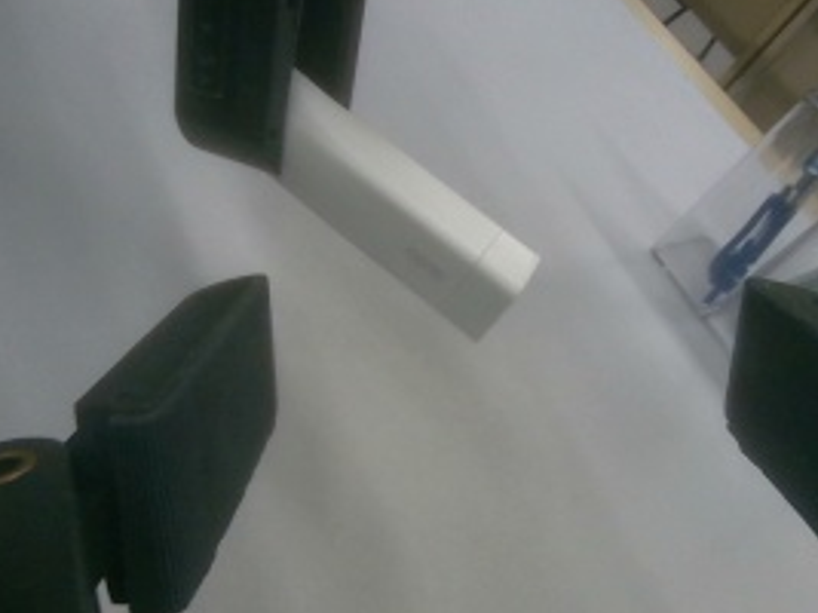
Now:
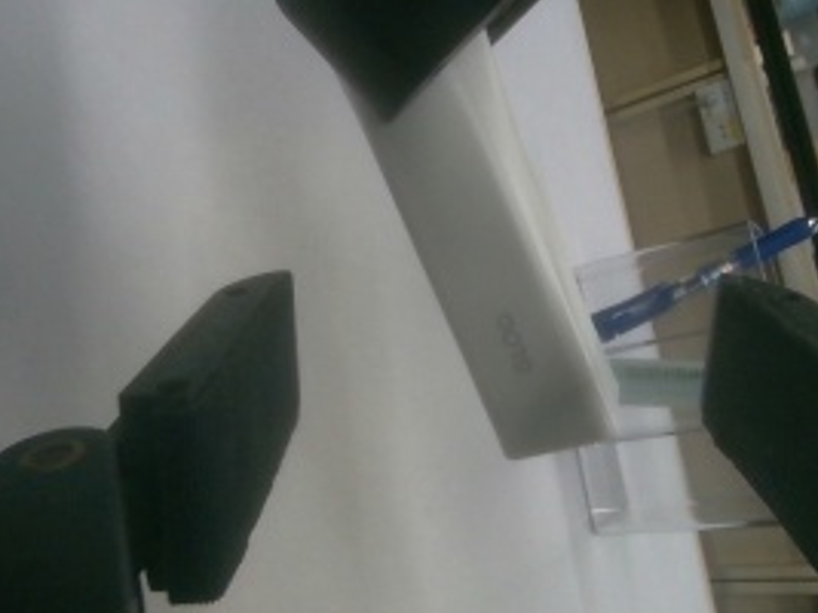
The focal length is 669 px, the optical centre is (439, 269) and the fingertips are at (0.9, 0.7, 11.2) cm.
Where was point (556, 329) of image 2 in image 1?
[450, 248]
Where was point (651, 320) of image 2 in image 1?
[775, 237]
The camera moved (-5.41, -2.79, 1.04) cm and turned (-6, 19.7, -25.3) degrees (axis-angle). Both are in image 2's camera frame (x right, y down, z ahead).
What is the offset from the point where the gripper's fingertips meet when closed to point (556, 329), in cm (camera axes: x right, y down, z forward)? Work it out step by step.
In image 1: (450, 248)
Lens distortion: small
Corrected for the turn = (450, 248) rotated by (6, -19.7, 25.3) degrees = (243, 131)
Disparity in x = 243 − 556 = -313 px
Pixels from centre = 243 − 439 = -196 px
Depth = (focal length × move right − pixels from centre × move ahead) ÷ disparity = (669 × (-5.41) − (-196) × 1.04) ÷ (-313) = (-3619.29 − (-203.84)) ÷ (-313) = -3415.45 ÷ (-313) = 10.9 cm
Right of the camera = (x − centre x) × depth ÷ focal length = (556 − 439) × 10.9 ÷ 669 = 1.9 cm
Down from the camera = (y − centre y) × depth ÷ focal length = (329 − 269) × 10.9 ÷ 669 = 1.0 cm
From the fingertips = (right, down, depth) − fingertips = (1.9, 1.0, 10.9) − (0.9, 0.7, 11.2) = (1.0, 0.3, -0.3) cm
Would the fingertips close on that exact spot? yes
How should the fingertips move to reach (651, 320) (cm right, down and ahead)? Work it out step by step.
In image 1: (775, 237)
Lens distortion: small
Corrected for the turn = (775, 237) rotated by (6, -19.7, 25.3) degrees = (525, 260)
Disparity in x = 525 − 651 = -126 px
Pixels from centre = 525 − 439 = 86 px
Depth = (focal length × move right − pixels from centre × move ahead) ÷ disparity = (669 × (-5.41) − 86 × 1.04) ÷ (-126) = (-3619.29 − 89.44) ÷ (-126) = -3708.73 ÷ (-126) = 29.4 cm
Right of the camera = (x − centre x) × depth ÷ focal length = (651 − 439) × 29.4 ÷ 669 = 9.3 cm
Down from the camera = (y − centre y) × depth ÷ focal length = (320 − 269) × 29.4 ÷ 669 = 2.2 cm
From the fingertips = (right, down, depth) − fingertips = (9.3, 2.2, 29.4) − (0.9, 0.7, 11.2) = (8.4, 1.5, 18.2) cm
Would the fingertips close on that exact spot? no
